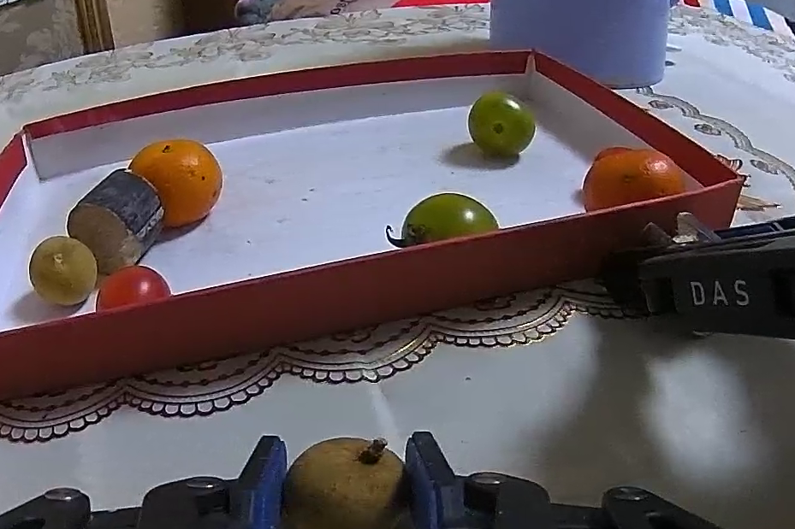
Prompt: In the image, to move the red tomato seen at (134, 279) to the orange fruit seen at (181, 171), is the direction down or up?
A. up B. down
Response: A

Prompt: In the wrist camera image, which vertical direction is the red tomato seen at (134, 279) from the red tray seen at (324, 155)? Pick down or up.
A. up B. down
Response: B

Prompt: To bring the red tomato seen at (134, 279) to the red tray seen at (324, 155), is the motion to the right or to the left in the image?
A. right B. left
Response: A

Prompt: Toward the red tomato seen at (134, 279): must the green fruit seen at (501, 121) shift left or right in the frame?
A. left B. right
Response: A

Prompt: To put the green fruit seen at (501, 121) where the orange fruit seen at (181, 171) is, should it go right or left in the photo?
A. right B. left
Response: B

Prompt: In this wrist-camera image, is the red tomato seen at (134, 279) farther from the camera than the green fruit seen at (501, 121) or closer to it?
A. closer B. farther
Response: A

